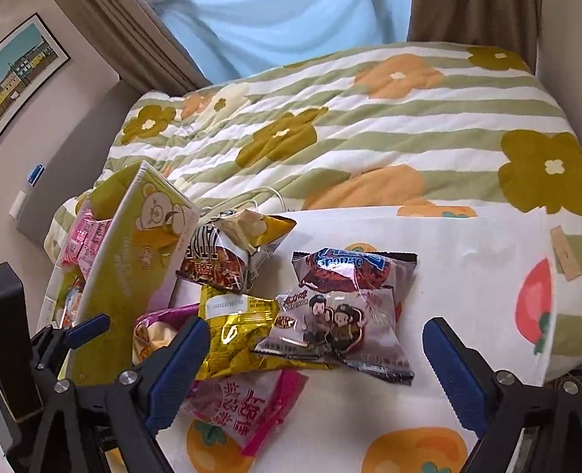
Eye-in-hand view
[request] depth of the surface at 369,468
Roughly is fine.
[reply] 6 inches.
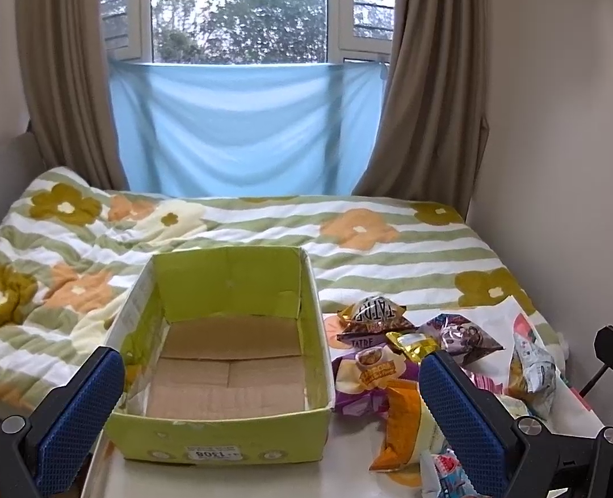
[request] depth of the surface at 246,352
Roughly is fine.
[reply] 20 inches.
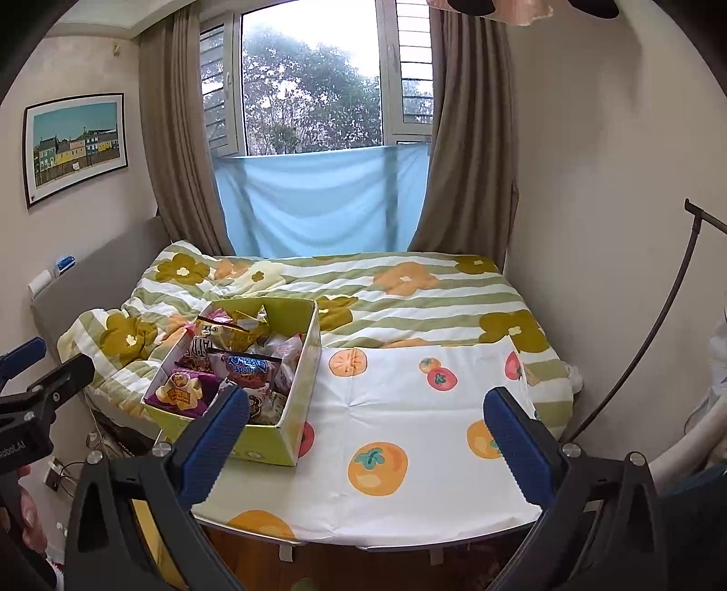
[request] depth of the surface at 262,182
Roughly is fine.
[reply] 59 inches.
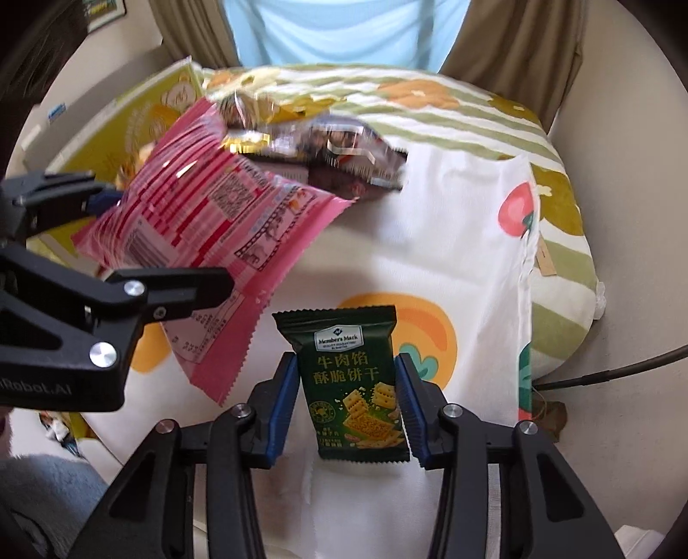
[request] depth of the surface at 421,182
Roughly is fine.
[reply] 9 inches.
